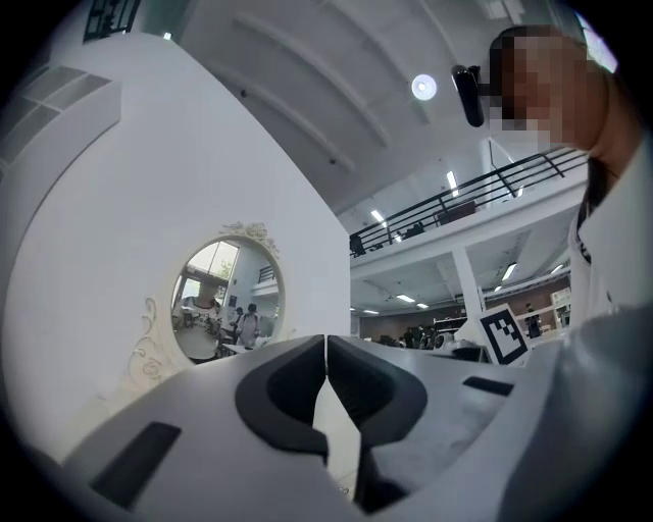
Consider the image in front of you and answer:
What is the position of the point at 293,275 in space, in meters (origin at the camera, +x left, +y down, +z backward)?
(0.155, 0.090, -0.820)

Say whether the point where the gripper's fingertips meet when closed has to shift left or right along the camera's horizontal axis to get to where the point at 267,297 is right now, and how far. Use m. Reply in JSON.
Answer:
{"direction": "left", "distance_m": 0.266}

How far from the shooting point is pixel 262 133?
1100 mm

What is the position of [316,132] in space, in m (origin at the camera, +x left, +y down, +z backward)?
(0.149, -3.633, -3.675)

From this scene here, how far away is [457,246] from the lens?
1942 millimetres

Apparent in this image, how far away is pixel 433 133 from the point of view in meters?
2.859

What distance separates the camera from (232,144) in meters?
0.811

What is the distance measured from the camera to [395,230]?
122.29 inches

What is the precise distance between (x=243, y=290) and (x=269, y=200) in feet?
1.855

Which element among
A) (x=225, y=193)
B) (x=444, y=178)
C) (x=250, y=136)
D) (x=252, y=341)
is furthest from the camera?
(x=444, y=178)

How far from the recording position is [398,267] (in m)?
2.682

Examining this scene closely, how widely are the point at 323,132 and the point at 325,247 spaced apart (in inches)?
170.27

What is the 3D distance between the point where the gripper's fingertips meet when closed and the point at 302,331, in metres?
0.705

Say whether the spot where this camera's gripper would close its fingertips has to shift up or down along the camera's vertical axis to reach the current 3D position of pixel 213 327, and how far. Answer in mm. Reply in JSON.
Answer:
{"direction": "down", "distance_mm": 211}

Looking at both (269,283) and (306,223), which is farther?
(306,223)

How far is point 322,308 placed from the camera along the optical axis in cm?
89.1

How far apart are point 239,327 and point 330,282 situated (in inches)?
24.36

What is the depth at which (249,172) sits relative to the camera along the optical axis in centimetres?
84.7

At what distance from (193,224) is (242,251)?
0.819ft

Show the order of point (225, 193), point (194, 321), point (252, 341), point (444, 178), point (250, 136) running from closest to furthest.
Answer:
1. point (194, 321)
2. point (252, 341)
3. point (225, 193)
4. point (250, 136)
5. point (444, 178)

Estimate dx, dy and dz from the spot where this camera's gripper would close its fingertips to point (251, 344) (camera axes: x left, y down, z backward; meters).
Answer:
(0.305, 0.306, -0.460)

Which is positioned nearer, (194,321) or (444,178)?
(194,321)

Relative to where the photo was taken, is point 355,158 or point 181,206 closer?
point 181,206

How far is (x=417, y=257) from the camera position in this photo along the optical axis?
7.910 feet

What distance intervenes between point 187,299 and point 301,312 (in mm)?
520

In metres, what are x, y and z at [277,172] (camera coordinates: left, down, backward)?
(0.336, -0.645, -1.042)

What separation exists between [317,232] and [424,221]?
2.747 metres
